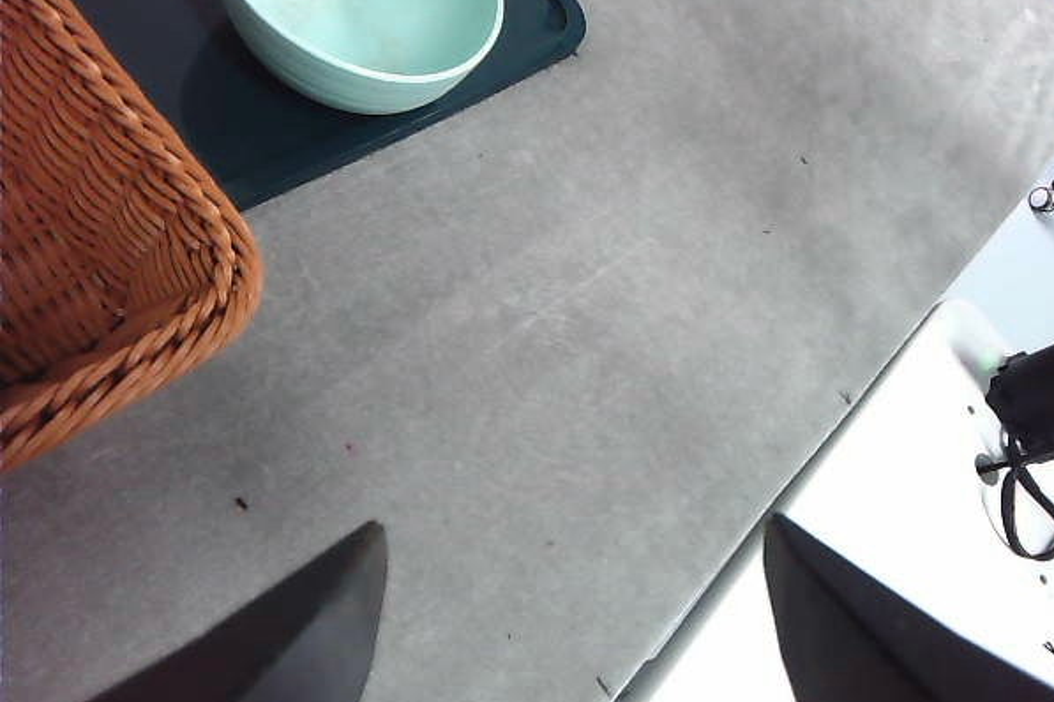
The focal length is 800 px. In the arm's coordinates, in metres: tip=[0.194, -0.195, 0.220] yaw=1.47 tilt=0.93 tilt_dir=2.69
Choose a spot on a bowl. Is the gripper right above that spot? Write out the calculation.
Bowl: at (371, 16)
Spot straight below the gripper: (347, 677)
Offset right in the picture ≈ -0.032 m (measured in the arm's xy plane; from this camera angle, the point appears right of the landing spot)
Offset up in the picture ≈ 0.295 m
Picture right, in the arm's axes = (cos(yaw), sin(yaw)) = (cos(1.47), sin(1.47)) = (0.101, 0.995)
Picture up, in the arm's axes = (-sin(yaw), cos(yaw)) = (-0.995, 0.101)
Move = offset right × picture right + offset up × picture up = -0.032 × (0.101, 0.995) + 0.295 × (-0.995, 0.101) = (-0.297, -0.002) m
Target = tip + move = (0.194, -0.195) + (-0.297, -0.002) = (-0.103, -0.197) m
Length of the move = √((-0.297)² + (-0.002)²) = 0.297 m
Lined up (within 0.02 m)? 0.297 ≥ 0.02, so no
